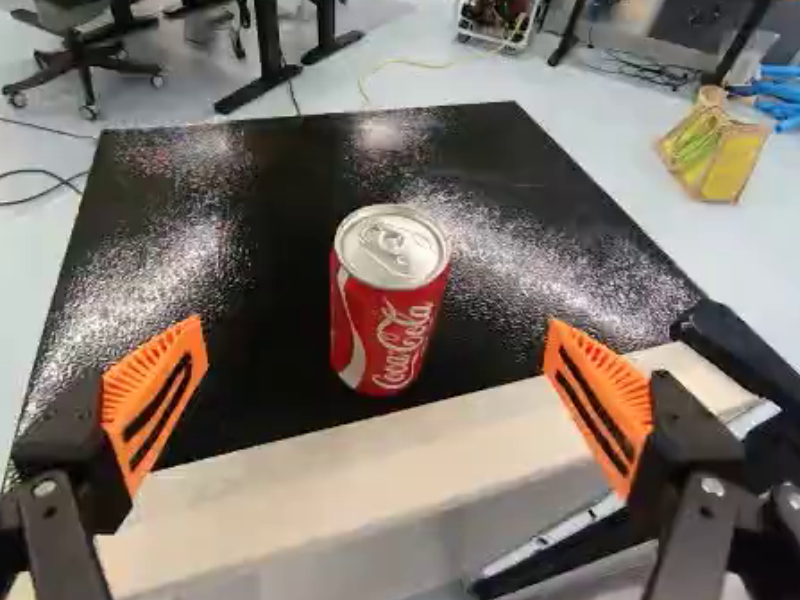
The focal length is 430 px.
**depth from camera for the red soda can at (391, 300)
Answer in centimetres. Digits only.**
19.2

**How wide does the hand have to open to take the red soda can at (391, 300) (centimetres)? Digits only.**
5.6

